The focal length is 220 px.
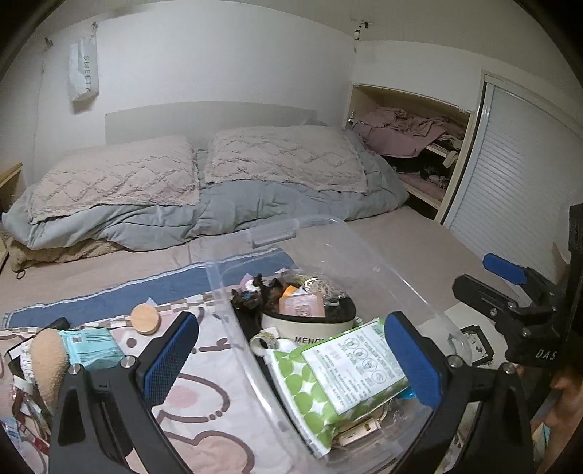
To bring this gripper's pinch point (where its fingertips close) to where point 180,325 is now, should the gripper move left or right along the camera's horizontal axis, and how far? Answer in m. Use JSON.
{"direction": "left", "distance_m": 0.050}

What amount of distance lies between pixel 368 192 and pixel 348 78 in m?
0.86

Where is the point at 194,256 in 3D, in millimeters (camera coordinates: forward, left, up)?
(609, 276, -18)

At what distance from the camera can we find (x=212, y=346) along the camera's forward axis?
394 mm

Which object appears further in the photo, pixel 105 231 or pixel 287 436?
pixel 105 231

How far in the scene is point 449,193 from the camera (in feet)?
2.76

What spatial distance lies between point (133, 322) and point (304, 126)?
3.398 feet

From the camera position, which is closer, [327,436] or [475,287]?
[475,287]

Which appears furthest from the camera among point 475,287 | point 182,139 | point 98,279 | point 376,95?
point 376,95

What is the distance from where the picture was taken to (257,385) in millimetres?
192

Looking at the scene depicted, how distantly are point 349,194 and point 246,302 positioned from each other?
71.0 cm

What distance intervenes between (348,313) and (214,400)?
11.16 inches

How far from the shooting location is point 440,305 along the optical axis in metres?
0.53

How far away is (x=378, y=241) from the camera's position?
31.10 inches

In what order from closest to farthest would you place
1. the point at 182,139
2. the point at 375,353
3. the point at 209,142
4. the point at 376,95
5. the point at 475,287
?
the point at 475,287 < the point at 375,353 < the point at 182,139 < the point at 209,142 < the point at 376,95

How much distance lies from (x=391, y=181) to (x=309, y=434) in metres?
1.07

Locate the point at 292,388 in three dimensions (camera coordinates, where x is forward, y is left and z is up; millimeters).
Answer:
(208, -3, -149)

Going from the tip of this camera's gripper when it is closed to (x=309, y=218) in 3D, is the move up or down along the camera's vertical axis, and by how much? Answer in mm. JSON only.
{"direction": "up", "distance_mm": 95}

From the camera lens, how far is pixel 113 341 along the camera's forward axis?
0.33 meters

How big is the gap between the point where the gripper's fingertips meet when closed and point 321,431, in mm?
147

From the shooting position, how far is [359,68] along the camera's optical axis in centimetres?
101.6

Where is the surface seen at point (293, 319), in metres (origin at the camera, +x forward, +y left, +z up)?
(0.313, -0.005, -0.100)

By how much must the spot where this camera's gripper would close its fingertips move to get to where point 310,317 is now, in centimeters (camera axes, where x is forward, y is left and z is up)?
(17.7, -2.9, -6.1)

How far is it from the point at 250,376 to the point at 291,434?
7.3 centimetres

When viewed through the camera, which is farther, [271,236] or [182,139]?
[182,139]

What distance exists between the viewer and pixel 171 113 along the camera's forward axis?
0.78m

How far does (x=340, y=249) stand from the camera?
43.0 cm
